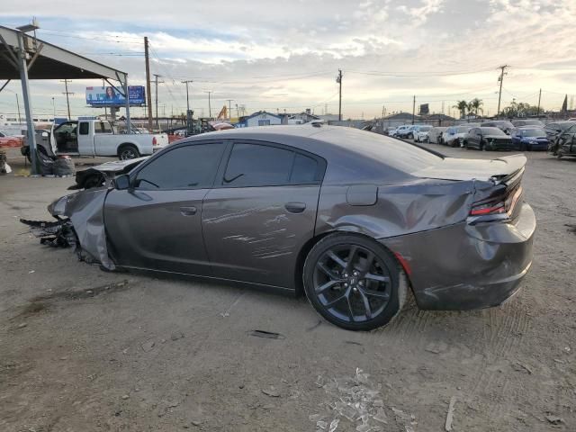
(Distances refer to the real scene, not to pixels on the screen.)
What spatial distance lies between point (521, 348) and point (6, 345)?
3744 mm

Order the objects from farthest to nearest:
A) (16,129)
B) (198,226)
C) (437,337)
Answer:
(16,129) → (198,226) → (437,337)

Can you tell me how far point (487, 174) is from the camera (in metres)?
3.21

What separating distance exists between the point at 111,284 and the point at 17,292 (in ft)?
2.87

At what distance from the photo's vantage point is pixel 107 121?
19.2 meters

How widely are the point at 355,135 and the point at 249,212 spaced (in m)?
1.26

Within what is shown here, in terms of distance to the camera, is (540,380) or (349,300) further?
(349,300)

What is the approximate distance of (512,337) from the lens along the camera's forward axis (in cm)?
326

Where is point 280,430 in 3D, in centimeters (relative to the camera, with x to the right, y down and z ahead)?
(-4, 114, 238)

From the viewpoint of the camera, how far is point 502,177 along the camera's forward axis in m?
3.07

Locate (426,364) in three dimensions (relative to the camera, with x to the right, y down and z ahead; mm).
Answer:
(915, 986, 2957)

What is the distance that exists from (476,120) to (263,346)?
62673 millimetres

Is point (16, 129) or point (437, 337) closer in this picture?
point (437, 337)

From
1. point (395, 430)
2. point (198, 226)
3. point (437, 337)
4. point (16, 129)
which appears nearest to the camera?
point (395, 430)

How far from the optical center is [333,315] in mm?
3441

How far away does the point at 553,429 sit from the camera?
91.4 inches

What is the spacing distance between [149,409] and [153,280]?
6.93 ft

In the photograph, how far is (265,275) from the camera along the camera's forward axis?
3701 millimetres

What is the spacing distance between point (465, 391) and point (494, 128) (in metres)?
26.8

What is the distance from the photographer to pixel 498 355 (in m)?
3.04

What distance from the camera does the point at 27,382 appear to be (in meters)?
2.86

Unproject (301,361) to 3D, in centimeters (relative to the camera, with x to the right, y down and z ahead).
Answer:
(9, 99, 304)

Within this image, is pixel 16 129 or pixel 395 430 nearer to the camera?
pixel 395 430
